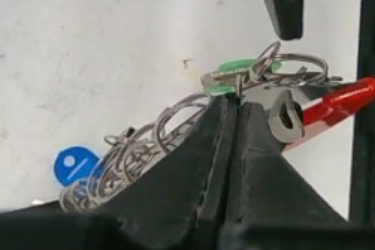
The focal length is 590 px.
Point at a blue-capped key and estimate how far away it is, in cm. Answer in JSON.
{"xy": [75, 165], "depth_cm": 30.5}
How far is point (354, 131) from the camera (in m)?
0.360
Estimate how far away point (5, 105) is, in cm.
31.1
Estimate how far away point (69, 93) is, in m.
0.322
